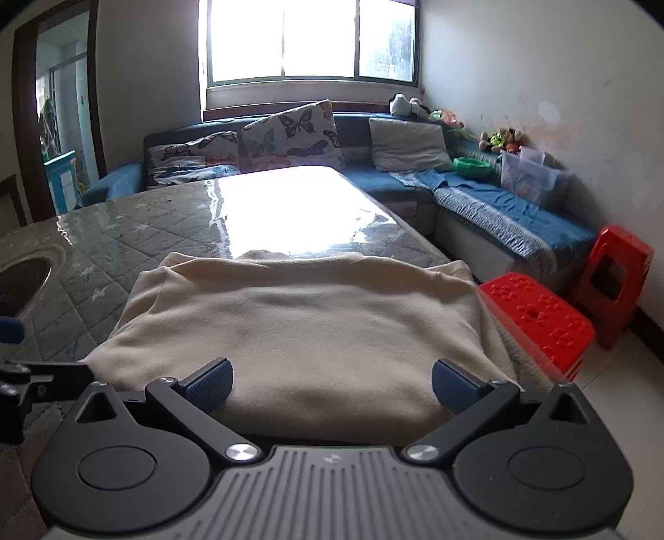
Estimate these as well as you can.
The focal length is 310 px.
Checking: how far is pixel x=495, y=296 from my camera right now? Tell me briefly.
57.9 centimeters, roughly.
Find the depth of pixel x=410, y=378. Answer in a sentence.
I'd say 14.7 centimeters.
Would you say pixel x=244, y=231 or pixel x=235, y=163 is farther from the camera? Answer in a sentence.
That would be pixel x=235, y=163.
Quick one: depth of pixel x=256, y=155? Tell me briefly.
Close to 176.0 centimeters.
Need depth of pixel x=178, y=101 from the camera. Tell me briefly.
159.8 centimeters from the camera.
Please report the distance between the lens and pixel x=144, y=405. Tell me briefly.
About 7.4 centimeters.
